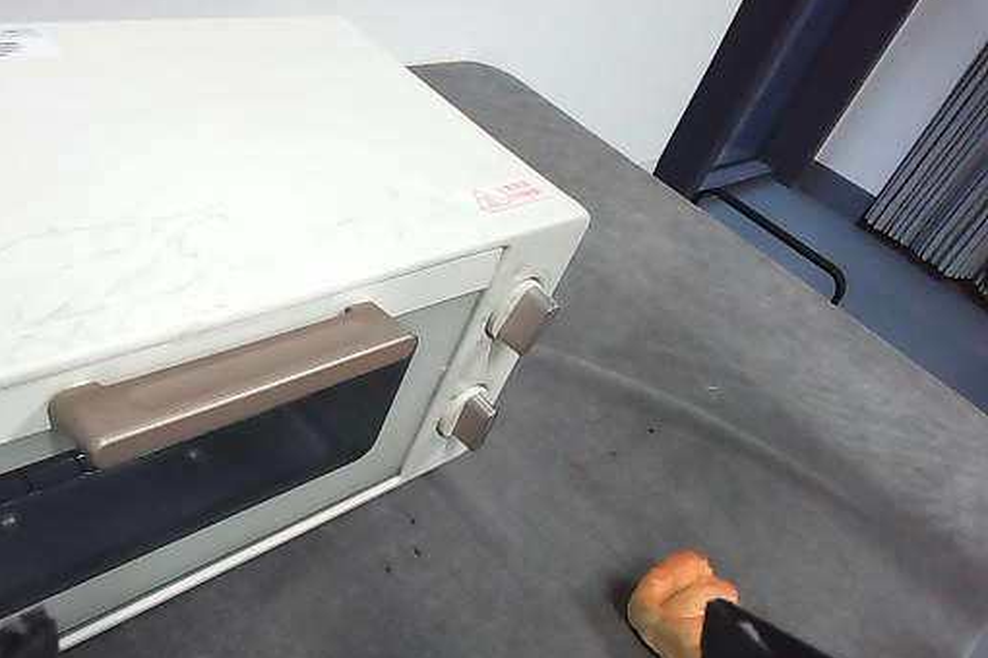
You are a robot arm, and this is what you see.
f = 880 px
Question: The beige bar handle would end up on which side, right or left, if the picture were turned through 360°?
Answer: left

Question: Would nudging the beige bar handle a little to the right in the camera's view make the gap between the beige bar handle and the gripper larger or smaller?
Answer: smaller

